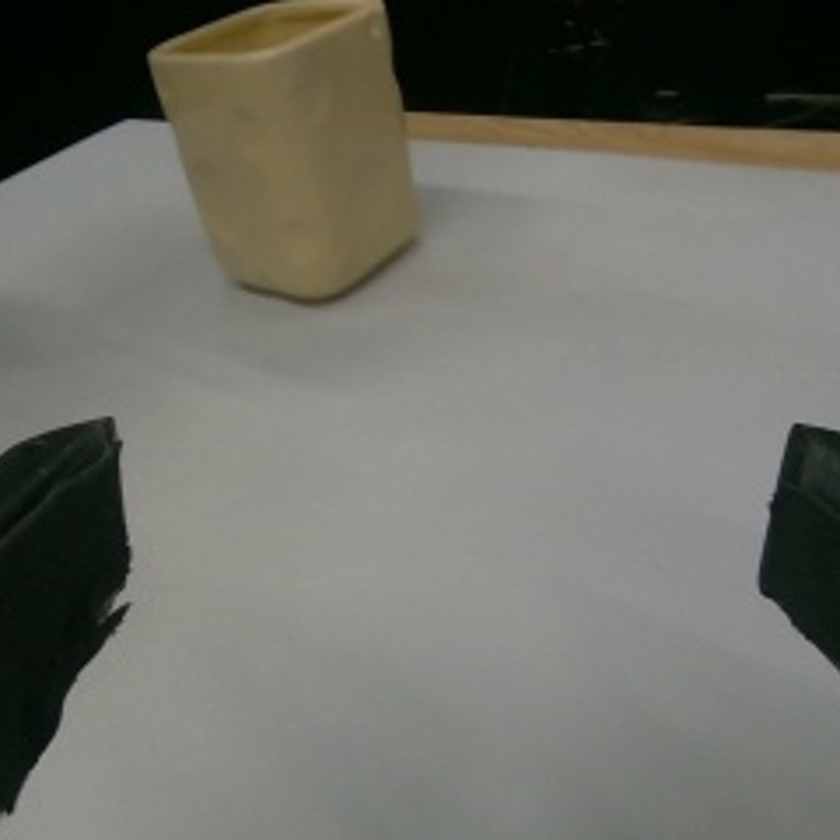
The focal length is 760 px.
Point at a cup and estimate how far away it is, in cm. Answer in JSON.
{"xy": [278, 85], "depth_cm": 28.4}
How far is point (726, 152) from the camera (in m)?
0.44
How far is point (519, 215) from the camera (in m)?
0.38
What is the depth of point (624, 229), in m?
0.35
